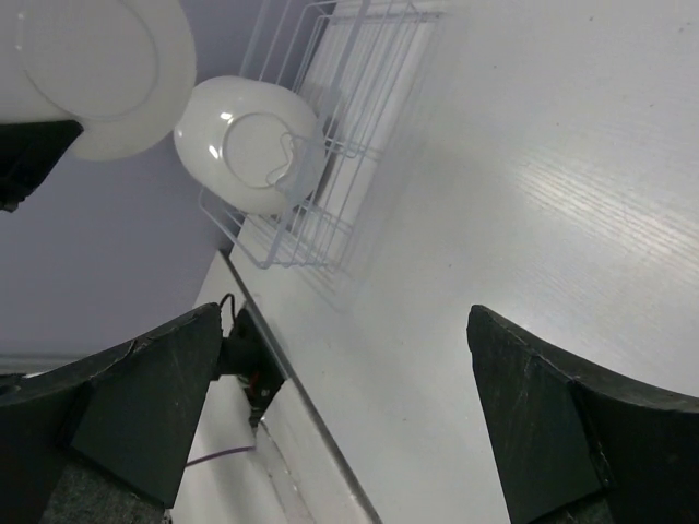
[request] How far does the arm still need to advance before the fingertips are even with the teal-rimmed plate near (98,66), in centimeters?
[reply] 29.1 centimeters or so.
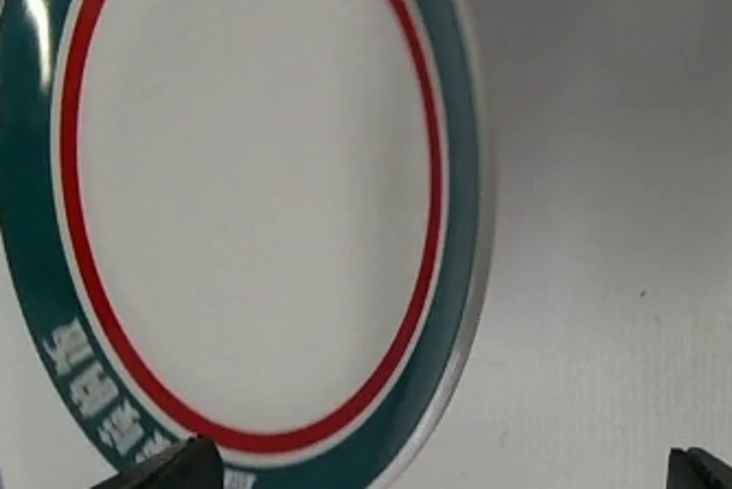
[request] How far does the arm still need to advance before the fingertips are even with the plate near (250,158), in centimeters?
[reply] 11.8 centimeters or so.
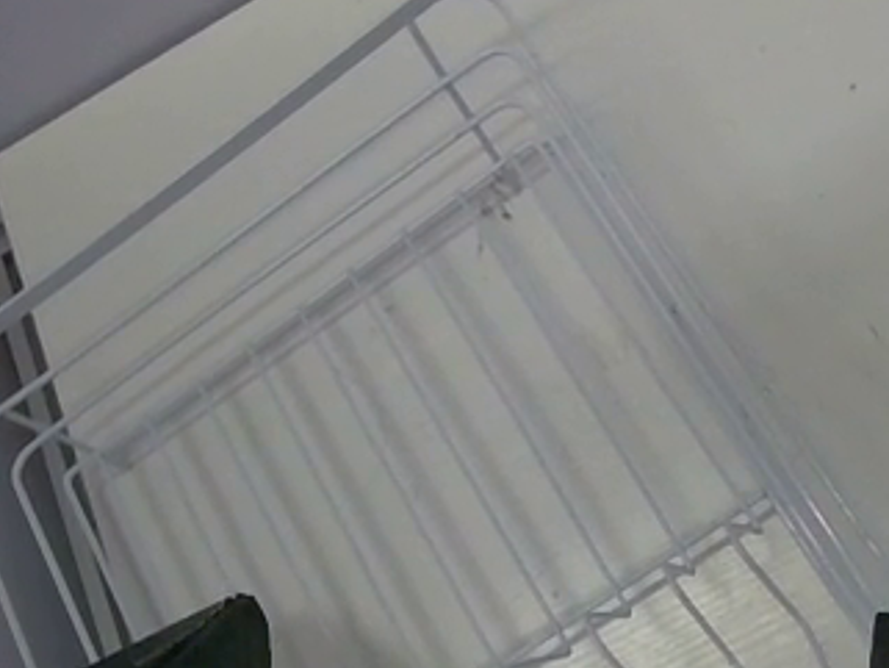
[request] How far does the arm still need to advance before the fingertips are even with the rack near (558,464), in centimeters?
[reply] 23.3 centimeters or so.
